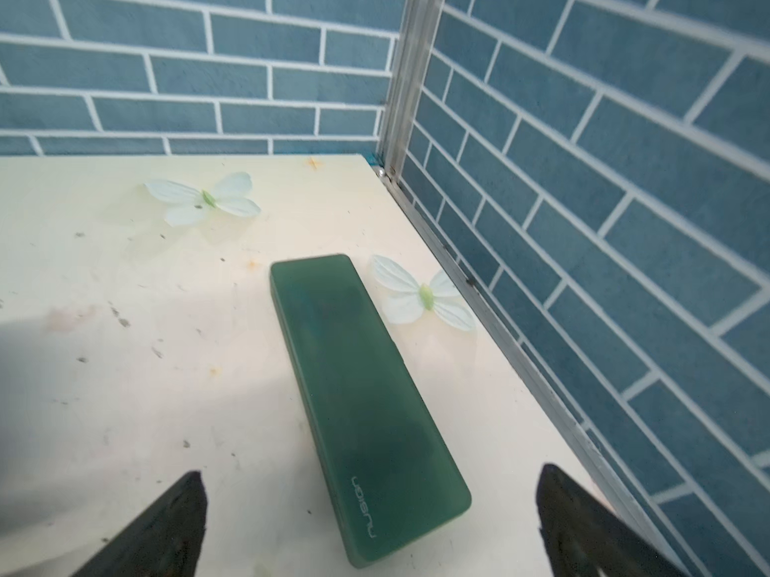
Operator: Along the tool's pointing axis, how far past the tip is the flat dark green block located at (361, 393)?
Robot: roughly 4.0 inches
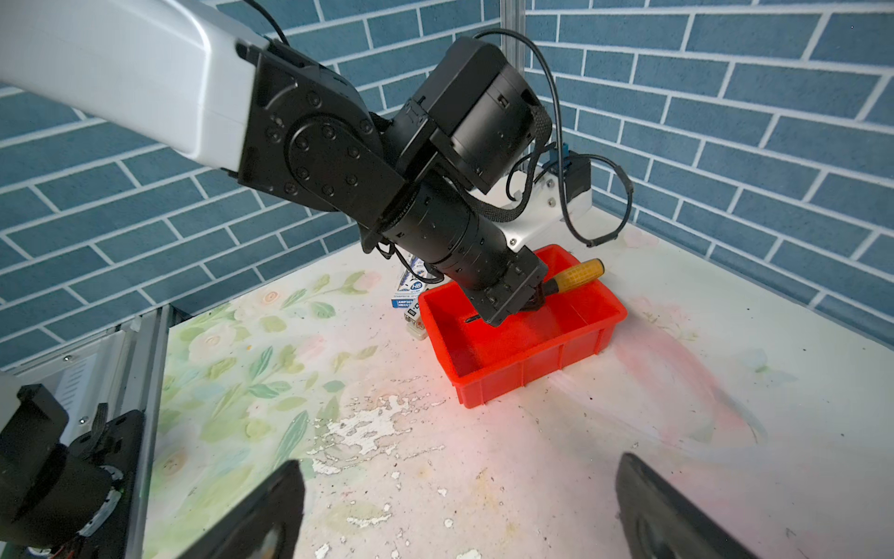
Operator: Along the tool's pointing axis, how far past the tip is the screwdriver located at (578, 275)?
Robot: roughly 9.9 inches
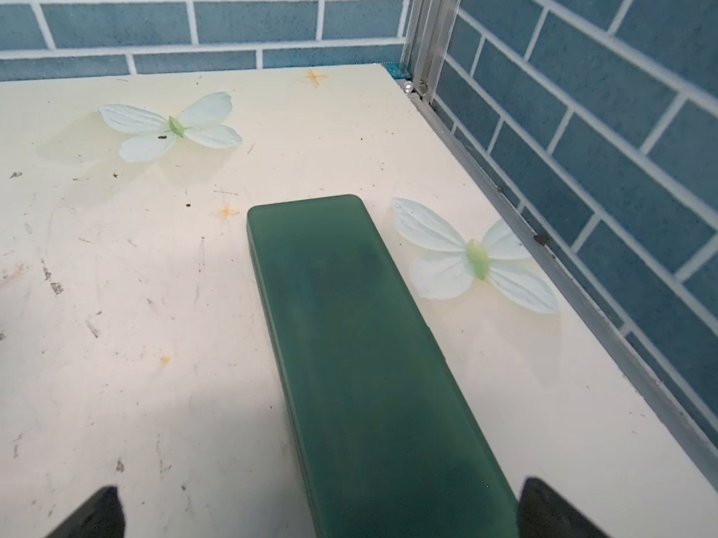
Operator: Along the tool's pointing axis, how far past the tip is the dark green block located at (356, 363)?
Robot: roughly 3.1 inches
